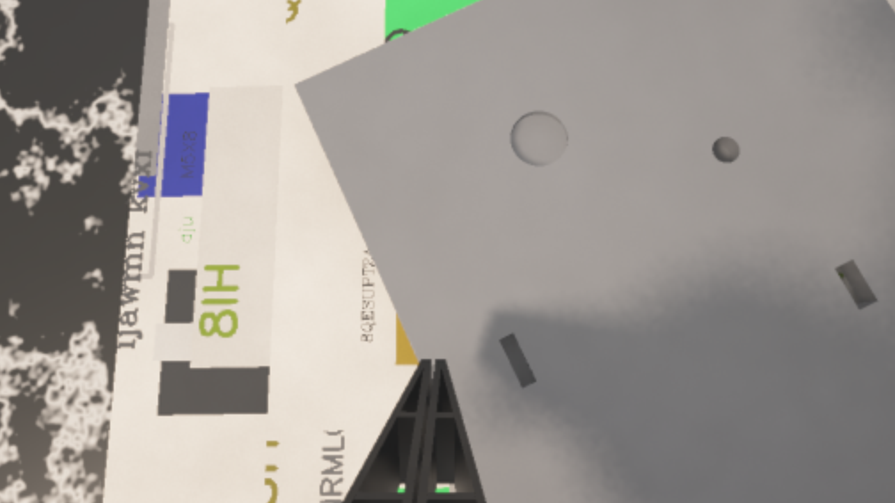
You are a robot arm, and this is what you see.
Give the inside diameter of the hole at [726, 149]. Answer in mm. 9
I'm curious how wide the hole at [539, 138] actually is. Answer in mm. 19
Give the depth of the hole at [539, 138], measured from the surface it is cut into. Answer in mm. 3
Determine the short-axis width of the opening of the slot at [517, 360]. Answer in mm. 5
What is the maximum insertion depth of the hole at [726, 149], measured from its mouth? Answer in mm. 8
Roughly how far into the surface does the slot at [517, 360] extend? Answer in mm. 7
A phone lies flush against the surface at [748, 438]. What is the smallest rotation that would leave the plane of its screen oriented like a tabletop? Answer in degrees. 0
